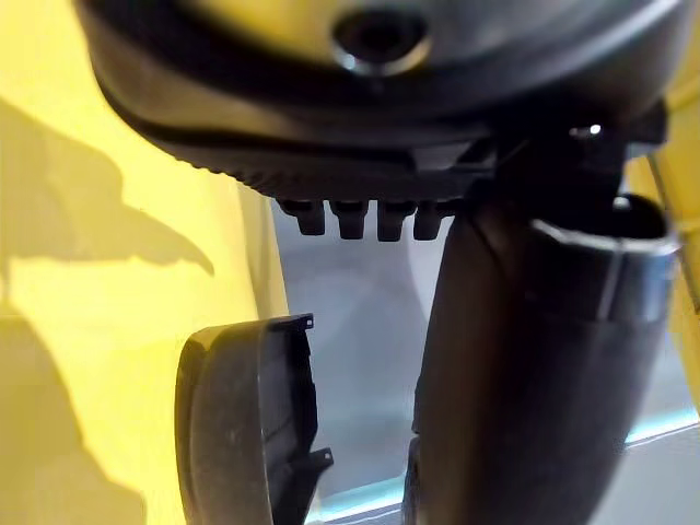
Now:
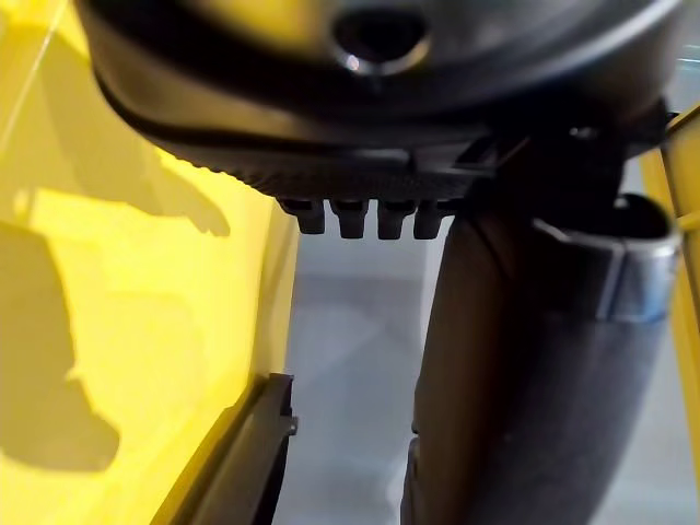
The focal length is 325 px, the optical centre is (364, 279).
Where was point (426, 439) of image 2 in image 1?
on the gripper
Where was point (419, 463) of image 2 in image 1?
on the gripper
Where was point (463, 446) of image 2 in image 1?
on the gripper
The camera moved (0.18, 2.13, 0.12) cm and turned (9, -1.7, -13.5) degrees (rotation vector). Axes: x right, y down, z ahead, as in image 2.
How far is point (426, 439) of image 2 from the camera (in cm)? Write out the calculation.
In image 1: it moves with the camera, so can't triangulate
Estimated depth ≈ 6.6 cm
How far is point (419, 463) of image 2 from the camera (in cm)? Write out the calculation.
In image 1: it moves with the camera, so can't triangulate
Estimated depth ≈ 7.0 cm
